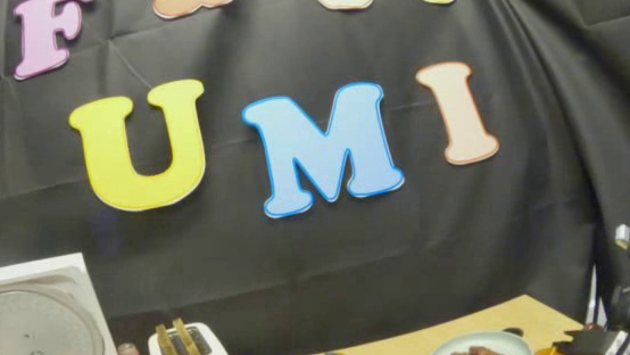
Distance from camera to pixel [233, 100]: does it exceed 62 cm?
yes
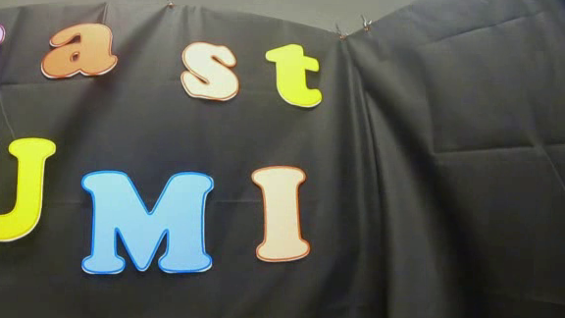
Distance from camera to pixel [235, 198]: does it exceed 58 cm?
yes
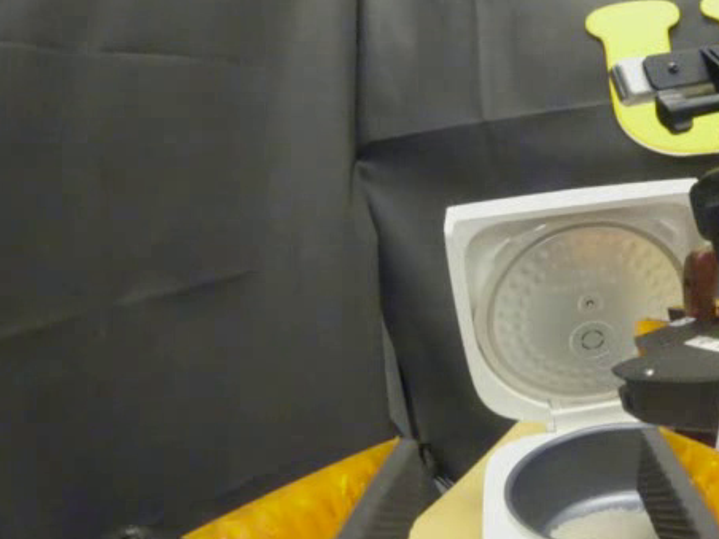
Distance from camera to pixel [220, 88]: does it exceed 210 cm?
no
